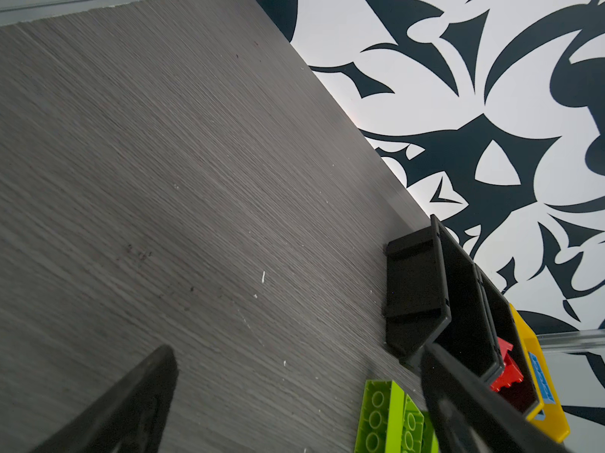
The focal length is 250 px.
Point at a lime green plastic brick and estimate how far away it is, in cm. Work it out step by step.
Position in the image: (383, 401)
Edge pixels: (360, 415), (402, 419)
Apparent size = sqrt((402 - 360)**2 + (419 - 415)**2) = 42 px
Actual size ~ 3.7 cm
Distance = focal length * actual size / apparent size = 250 * 3.7 / 42 = 22.0 cm
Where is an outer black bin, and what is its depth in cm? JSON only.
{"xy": [436, 308], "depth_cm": 26.8}
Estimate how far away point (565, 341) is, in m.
0.775
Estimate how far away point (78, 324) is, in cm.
13.6
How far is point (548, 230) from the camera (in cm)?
58.5
